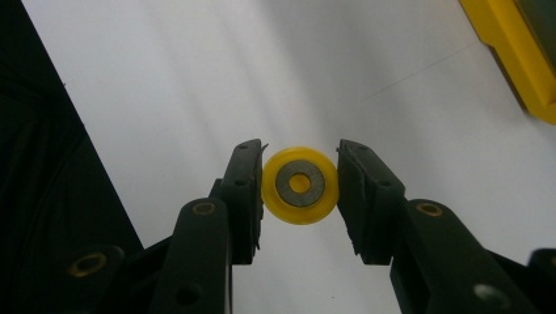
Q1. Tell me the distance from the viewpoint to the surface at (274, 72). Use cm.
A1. 23.1 centimetres

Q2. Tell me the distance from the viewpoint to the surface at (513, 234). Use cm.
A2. 22.7 centimetres

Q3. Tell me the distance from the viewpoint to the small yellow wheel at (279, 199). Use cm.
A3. 8.8 centimetres

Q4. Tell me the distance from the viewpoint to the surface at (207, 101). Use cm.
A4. 23.0 centimetres

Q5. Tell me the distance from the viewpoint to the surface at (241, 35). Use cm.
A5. 23.1 centimetres

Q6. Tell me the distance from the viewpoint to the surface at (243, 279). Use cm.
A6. 23.1 centimetres

